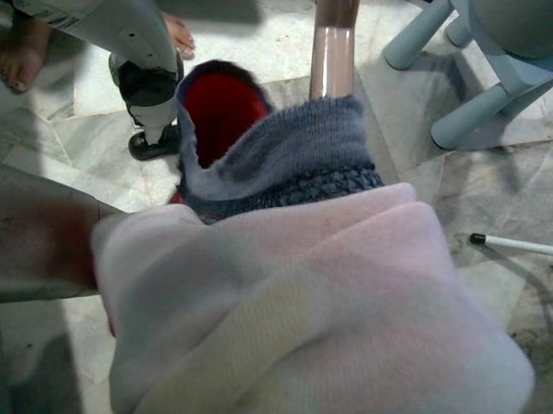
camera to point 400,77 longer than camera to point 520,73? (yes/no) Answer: yes
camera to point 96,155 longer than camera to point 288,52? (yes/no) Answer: no
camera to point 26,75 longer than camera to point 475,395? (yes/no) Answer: yes
